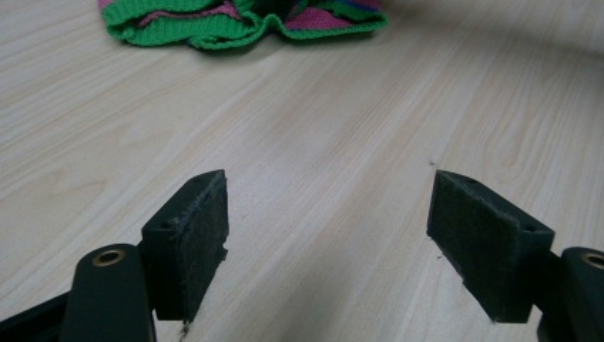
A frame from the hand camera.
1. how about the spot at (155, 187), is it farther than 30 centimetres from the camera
nope
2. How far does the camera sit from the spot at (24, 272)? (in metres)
It's roughly 0.127 metres from the lens.
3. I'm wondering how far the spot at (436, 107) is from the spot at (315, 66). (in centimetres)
About 8.6 centimetres, straight-line.
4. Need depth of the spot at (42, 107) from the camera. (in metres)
The spot at (42, 107) sits about 0.173 metres away.
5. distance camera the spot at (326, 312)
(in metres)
0.129 metres.
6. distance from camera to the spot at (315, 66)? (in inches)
Approximately 8.4 inches.
